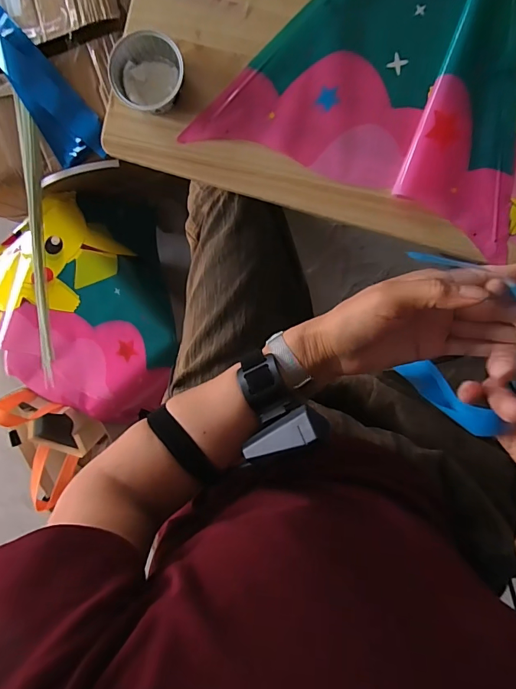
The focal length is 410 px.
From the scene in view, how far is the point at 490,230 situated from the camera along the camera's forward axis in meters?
0.49

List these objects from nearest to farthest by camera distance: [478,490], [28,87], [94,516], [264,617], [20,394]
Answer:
[264,617]
[94,516]
[478,490]
[28,87]
[20,394]

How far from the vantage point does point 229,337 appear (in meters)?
0.50

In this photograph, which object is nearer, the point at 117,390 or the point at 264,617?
the point at 264,617

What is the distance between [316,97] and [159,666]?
1.765ft

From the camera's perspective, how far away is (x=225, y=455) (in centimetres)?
34.8

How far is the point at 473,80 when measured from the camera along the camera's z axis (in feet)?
1.52

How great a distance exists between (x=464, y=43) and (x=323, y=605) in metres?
0.56

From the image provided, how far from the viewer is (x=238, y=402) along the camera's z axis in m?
0.34

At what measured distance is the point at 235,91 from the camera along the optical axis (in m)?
0.48

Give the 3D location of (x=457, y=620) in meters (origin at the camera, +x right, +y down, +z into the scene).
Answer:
(0.127, 0.176, 0.262)

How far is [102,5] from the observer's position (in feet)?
2.17

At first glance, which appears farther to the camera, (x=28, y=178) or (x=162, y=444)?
(x=28, y=178)

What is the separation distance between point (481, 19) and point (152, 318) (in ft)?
2.12

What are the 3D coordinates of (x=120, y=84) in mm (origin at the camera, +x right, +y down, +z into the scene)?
(-157, -298, 470)

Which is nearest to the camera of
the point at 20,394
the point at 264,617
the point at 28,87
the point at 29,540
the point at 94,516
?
the point at 264,617

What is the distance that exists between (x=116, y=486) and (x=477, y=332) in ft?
1.03

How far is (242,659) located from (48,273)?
0.76 metres

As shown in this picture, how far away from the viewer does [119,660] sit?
190mm

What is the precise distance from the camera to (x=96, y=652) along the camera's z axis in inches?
7.58

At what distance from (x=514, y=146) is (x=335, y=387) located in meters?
0.35

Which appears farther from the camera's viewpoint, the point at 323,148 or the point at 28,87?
the point at 28,87

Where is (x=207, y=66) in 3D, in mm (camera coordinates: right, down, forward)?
(-59, -327, 482)
